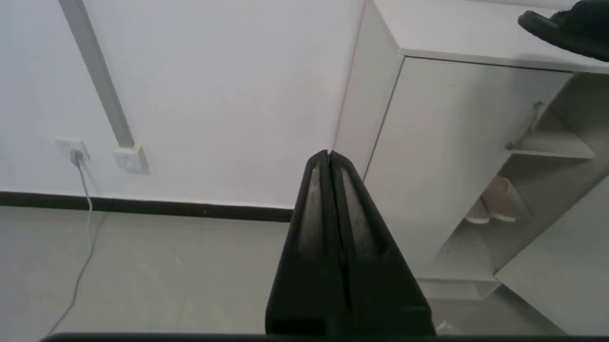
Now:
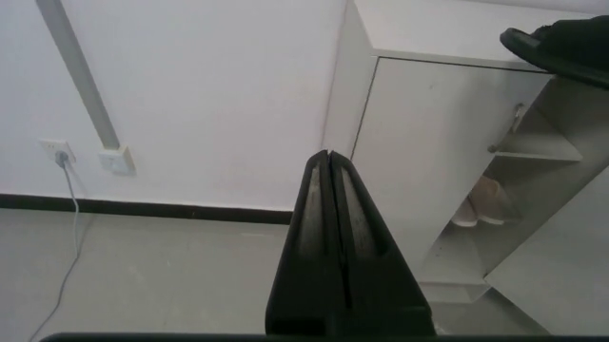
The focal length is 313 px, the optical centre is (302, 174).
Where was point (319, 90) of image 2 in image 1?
[333, 89]
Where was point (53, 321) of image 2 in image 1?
[70, 317]
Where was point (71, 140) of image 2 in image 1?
[87, 138]
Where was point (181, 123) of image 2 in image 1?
[196, 122]
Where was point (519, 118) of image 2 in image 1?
[537, 116]
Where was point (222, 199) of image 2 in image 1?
[233, 197]
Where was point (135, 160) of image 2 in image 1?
[149, 158]
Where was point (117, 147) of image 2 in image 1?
[132, 146]
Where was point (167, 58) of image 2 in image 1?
[185, 57]
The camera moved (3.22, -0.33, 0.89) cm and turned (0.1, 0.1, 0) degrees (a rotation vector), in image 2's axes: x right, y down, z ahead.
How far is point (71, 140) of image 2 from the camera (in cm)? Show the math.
In image 1: (87, 138)
Lens distortion: small
Without the rotation = (87, 138) rotated by (-0.1, -0.1, 0) degrees = (86, 139)
Shift in x = 86 − 71 = 15 px
Pixels from centre = 86 − 302 = -216 px
Depth = (focal length × move right − pixels from centre × move ahead) ÷ shift = (313 × 3.22 − (-216) × 0.89) ÷ 15 = (1007.86 − (-192.24)) ÷ 15 = 1200.1 ÷ 15 = 80.0 cm
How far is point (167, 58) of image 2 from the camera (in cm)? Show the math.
In image 1: (185, 57)
Lens distortion: small
Without the rotation = (185, 57) rotated by (-0.1, -0.1, 0) degrees = (184, 58)
Shift in x = 184 − 167 = 17 px
Pixels from centre = 184 − 302 = -118 px
Depth = (focal length × move right − pixels from centre × move ahead) ÷ shift = (313 × 3.22 − (-118) × 0.89) ÷ 17 = (1007.86 − (-105.02)) ÷ 17 = 1112.88 ÷ 17 = 65.5 cm
